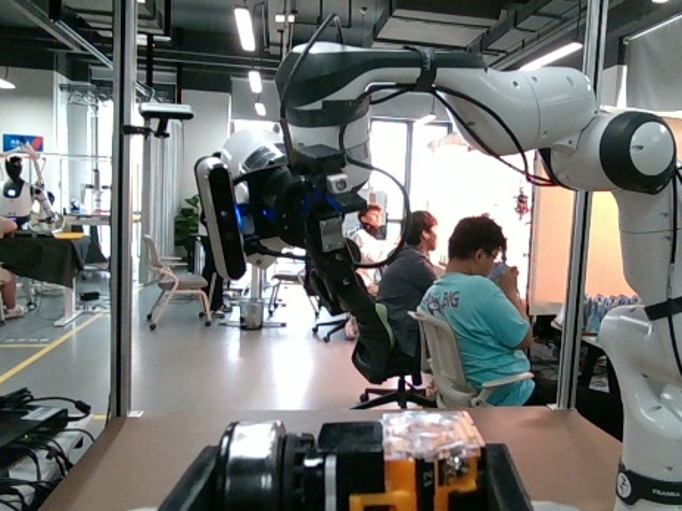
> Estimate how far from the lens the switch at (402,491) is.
Roughly 0.136 metres.
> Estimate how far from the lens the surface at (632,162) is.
Roughly 0.666 metres.
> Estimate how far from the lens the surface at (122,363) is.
Roughly 1.372 metres.
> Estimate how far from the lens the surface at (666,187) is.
Roughly 0.715 metres.
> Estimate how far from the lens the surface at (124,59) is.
Roughly 1.291 metres.
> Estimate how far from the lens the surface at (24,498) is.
Roughly 1.026 metres.
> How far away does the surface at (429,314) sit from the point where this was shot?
Roughly 2.193 metres.
